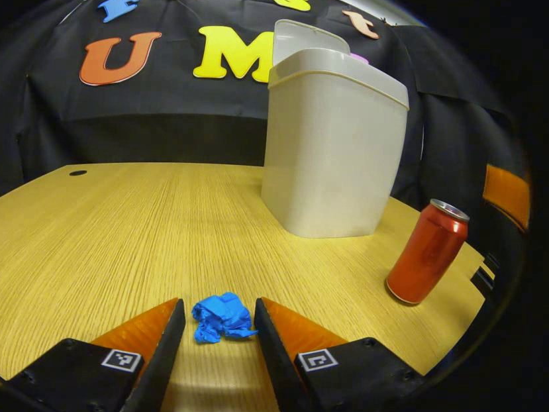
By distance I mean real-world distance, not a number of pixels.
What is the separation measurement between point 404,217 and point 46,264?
66.9 centimetres

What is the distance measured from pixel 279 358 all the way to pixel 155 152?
26.43 inches

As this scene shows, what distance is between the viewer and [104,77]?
40.4 centimetres

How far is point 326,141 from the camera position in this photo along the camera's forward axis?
230 millimetres

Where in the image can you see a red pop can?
(427, 251)

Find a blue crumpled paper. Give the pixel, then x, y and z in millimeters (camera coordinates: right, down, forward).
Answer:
(221,316), at (-30, 81, 116)

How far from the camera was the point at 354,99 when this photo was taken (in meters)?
0.211

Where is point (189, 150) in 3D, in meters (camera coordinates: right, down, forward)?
(-0.255, -0.201, 0.595)

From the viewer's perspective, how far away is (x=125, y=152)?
528 millimetres

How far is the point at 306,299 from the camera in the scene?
169 mm

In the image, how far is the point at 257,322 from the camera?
0.407 feet

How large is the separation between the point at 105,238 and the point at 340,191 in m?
0.290

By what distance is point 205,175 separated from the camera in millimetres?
490

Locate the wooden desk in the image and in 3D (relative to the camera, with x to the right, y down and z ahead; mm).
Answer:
(79, 240), at (-213, 42, 159)

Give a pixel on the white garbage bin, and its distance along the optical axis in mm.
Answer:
(334, 144), 232 mm

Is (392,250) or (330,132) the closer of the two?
(330,132)

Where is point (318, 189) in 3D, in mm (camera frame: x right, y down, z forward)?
(55, -23, 253)

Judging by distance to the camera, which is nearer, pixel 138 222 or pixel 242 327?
pixel 242 327

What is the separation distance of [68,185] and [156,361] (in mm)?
472

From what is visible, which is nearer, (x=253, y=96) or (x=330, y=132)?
(x=330, y=132)

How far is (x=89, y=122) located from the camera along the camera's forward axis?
438 mm
